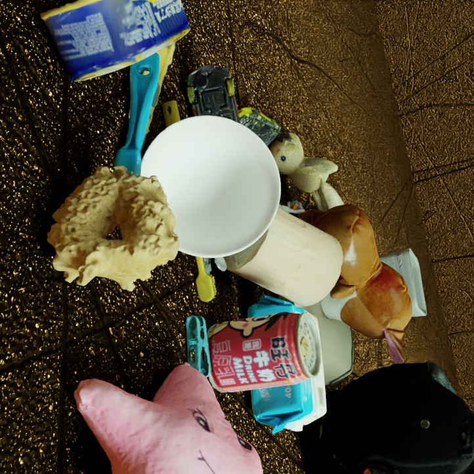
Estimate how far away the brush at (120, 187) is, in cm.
45.0
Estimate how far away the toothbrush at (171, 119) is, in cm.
56.7
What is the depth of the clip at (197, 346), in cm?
53.1
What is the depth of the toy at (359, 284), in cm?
76.4
